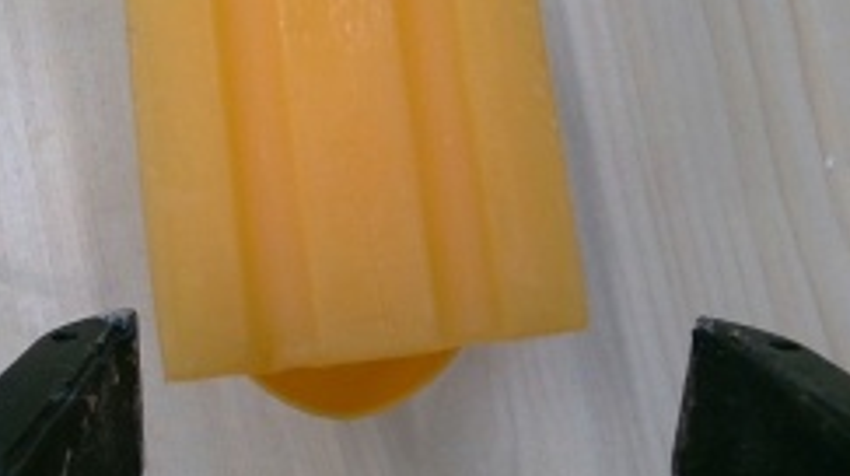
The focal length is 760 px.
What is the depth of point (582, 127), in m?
0.214
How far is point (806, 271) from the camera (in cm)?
21.5
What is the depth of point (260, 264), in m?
0.126
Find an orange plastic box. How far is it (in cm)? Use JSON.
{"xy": [344, 127], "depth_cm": 12.8}
